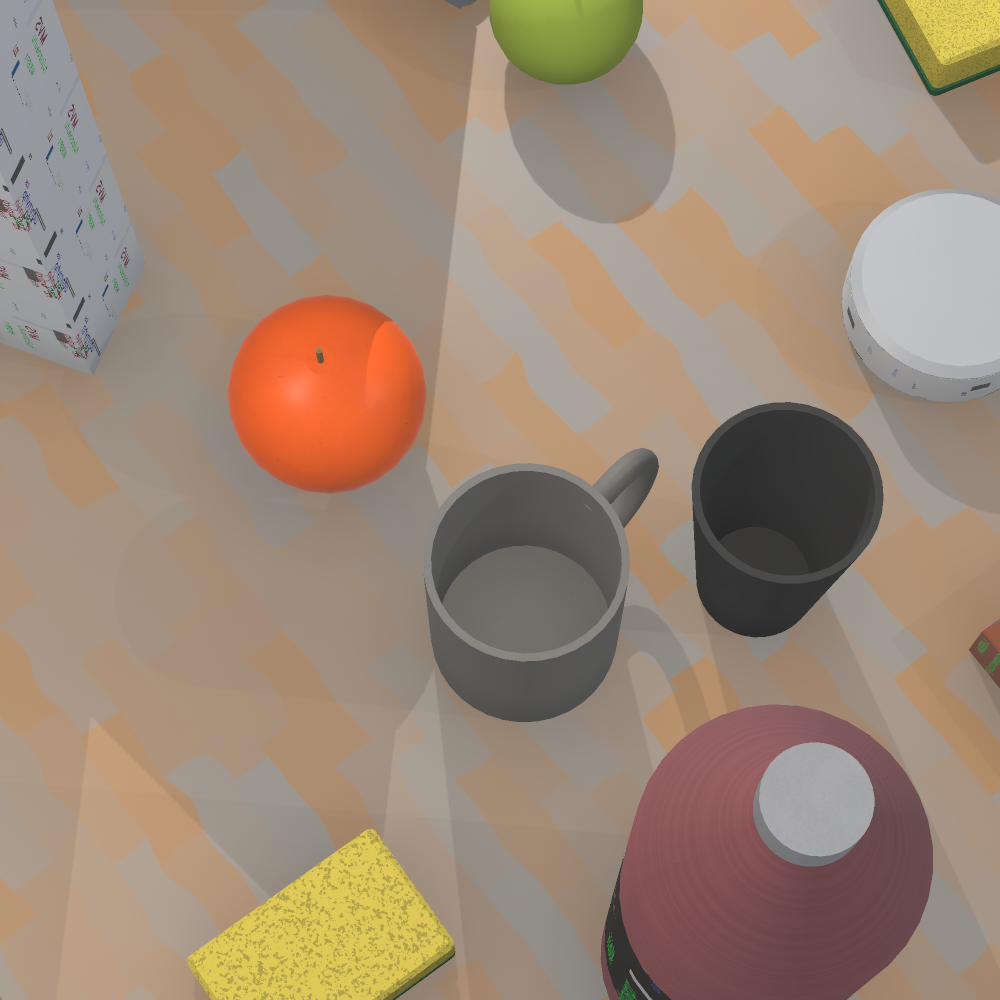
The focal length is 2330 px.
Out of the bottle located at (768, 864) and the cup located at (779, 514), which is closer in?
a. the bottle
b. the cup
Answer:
a
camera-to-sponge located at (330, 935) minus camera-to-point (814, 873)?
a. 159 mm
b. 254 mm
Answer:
b
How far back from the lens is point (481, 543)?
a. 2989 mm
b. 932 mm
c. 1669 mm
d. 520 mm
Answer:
b
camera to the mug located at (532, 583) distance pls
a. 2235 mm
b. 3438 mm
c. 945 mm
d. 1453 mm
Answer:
c
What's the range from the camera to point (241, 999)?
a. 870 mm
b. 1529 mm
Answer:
a
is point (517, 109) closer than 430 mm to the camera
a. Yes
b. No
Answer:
b
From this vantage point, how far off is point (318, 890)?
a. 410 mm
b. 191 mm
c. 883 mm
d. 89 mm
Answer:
c
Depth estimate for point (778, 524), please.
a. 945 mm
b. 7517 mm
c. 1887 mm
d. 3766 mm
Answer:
a
